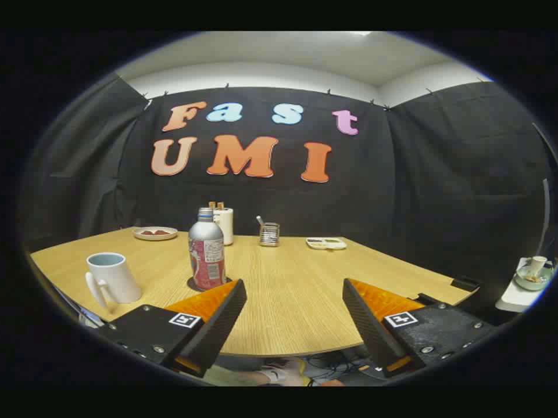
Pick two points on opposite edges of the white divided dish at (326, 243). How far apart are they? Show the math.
Actual span ≈ 17.7 cm
Opposite edges: (306, 243), (346, 243)
Span in pixels = 346 - 306 = 40 px
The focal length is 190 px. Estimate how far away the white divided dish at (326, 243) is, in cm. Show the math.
Depth = focal length × actual span / span in pixels = 190 × 17.7 / 40 = 84.1 cm
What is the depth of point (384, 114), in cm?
107.6
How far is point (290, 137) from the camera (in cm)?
97.5
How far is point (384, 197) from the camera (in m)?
1.06
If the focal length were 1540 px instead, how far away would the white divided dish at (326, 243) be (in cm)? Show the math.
Depth = focal length × actual span / span in pixels = 1540 × 17.7 / 40 = 681.5 cm
